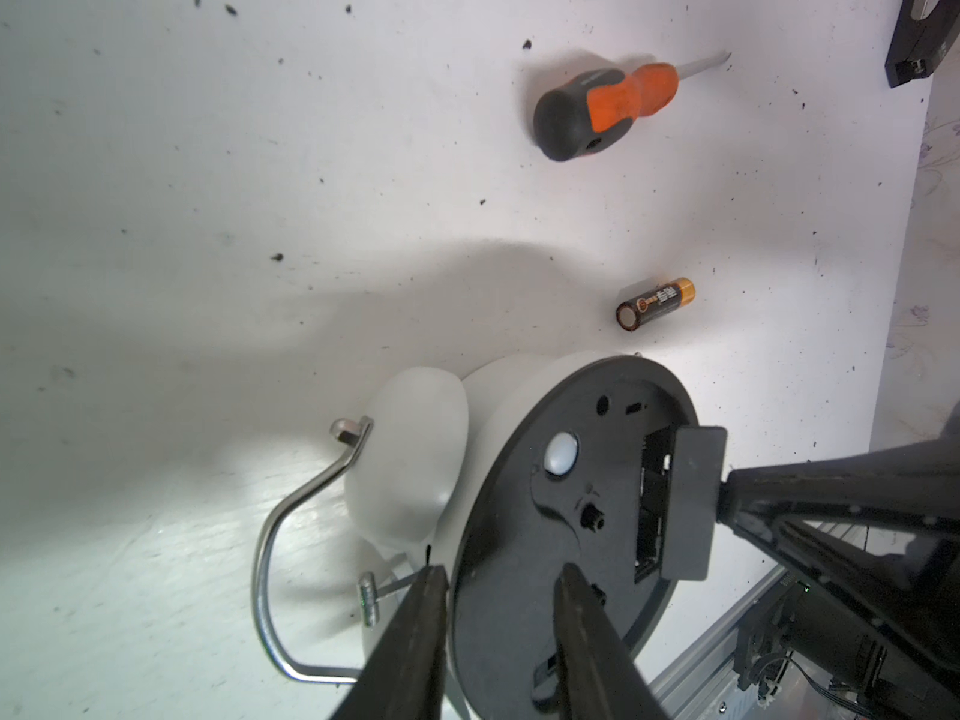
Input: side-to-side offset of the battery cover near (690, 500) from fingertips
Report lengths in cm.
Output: Right by 6.5 centimeters.
